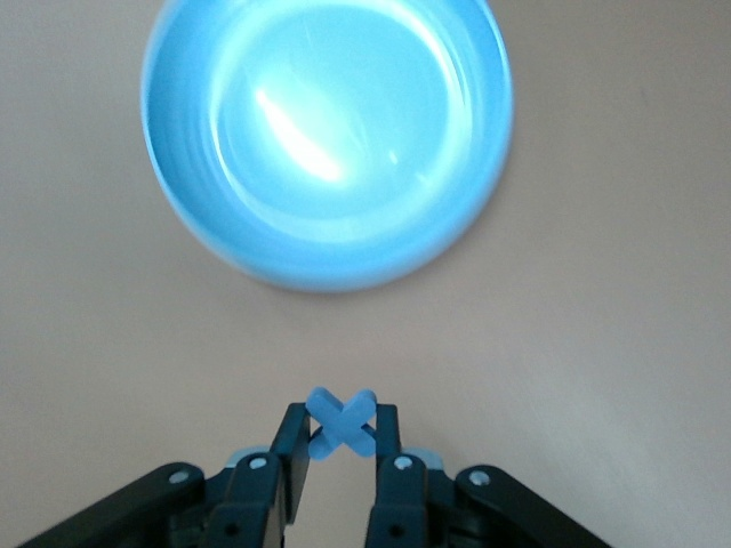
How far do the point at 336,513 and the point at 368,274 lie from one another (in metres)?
0.140

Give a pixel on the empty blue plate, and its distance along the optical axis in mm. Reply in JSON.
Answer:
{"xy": [331, 137], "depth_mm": 251}

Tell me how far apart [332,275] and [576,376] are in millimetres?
150

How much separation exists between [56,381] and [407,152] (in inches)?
9.66

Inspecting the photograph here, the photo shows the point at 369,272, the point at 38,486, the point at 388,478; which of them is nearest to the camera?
the point at 388,478

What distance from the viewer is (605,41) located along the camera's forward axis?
0.254 meters

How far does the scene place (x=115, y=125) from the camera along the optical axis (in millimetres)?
261

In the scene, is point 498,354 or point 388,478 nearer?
point 388,478

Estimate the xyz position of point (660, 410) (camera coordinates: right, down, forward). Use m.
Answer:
(0.167, 0.075, 0.251)

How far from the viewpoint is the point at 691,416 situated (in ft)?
0.822

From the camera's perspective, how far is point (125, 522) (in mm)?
93

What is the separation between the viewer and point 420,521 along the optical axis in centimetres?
8.8

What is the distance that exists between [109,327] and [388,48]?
22.9cm

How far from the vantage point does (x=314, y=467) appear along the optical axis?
254mm

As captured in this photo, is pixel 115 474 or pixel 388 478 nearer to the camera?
pixel 388 478

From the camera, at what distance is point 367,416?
0.152 m

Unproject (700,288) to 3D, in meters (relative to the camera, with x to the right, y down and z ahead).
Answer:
(0.190, 0.005, 0.251)

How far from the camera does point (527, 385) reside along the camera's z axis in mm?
253
